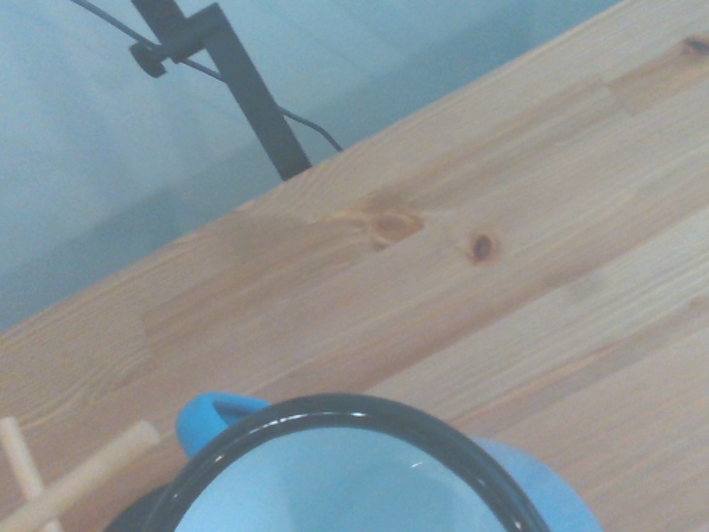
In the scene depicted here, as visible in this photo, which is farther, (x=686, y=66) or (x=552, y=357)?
(x=686, y=66)

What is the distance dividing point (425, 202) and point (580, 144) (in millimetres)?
105

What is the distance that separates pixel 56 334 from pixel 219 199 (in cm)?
46.8

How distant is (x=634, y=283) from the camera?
48.2 centimetres

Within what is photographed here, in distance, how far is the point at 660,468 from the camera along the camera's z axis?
17.17 inches

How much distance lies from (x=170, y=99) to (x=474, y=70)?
369 millimetres

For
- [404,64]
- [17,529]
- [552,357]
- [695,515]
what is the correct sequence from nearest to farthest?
[17,529] < [695,515] < [552,357] < [404,64]

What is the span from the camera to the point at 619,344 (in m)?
0.47

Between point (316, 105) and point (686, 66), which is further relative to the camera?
point (316, 105)

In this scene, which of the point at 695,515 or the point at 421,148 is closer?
the point at 695,515

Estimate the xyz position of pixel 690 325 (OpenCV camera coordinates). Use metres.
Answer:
(0.185, 0.033, 0.463)

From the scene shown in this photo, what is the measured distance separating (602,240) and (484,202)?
3.08 inches

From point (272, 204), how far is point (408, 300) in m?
0.13

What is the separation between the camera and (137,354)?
1.845 ft

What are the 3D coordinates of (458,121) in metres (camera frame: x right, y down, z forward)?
(0.071, -0.098, 0.567)

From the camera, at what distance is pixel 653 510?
0.43 meters

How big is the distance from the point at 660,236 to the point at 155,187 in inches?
25.34

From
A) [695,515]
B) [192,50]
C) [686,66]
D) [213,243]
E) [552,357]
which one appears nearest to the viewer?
[695,515]

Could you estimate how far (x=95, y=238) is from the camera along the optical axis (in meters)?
1.01

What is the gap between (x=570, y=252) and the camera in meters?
0.50

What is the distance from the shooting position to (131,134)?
0.90 metres

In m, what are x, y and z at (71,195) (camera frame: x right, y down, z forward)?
(-0.311, -0.078, 0.944)

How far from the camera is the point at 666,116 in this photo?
0.52m
